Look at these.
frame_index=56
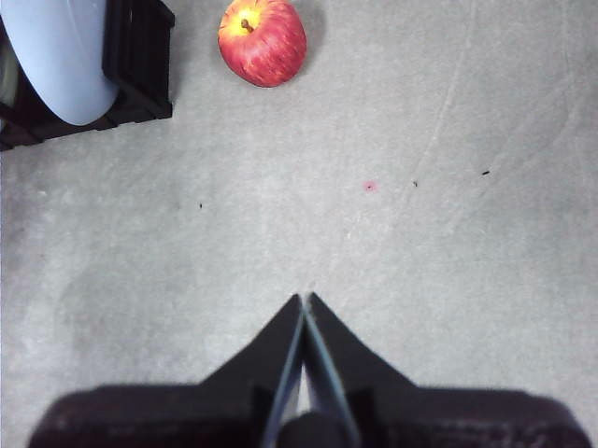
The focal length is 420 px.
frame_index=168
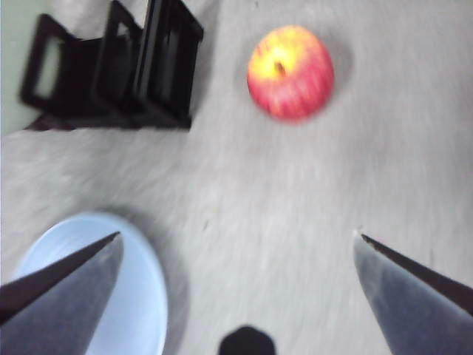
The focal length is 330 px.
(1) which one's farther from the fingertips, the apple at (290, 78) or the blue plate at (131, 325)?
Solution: The blue plate
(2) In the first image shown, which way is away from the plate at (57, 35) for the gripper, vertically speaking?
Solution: Down
